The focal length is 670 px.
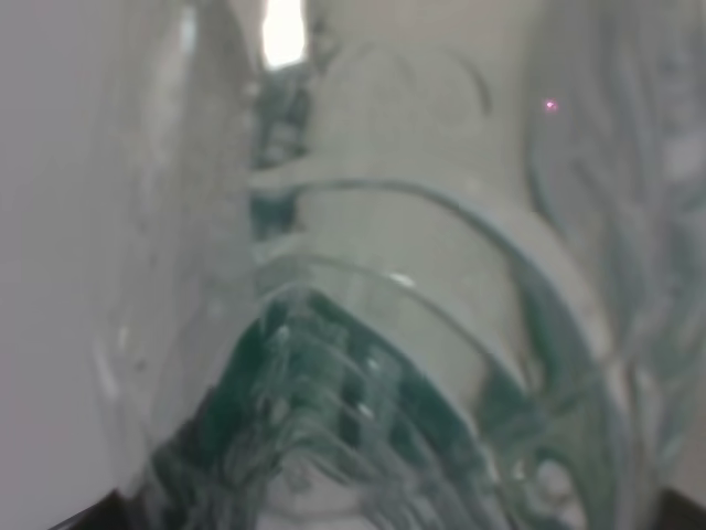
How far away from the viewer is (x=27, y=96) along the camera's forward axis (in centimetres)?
38.8

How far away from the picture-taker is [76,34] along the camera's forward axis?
1.292 ft

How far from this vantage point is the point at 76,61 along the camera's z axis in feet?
1.280

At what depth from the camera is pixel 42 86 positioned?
388 millimetres

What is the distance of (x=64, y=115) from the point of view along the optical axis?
1.266 ft

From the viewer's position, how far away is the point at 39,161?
0.384m

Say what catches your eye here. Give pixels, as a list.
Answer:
- bottle [419,331]

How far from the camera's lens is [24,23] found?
394 mm
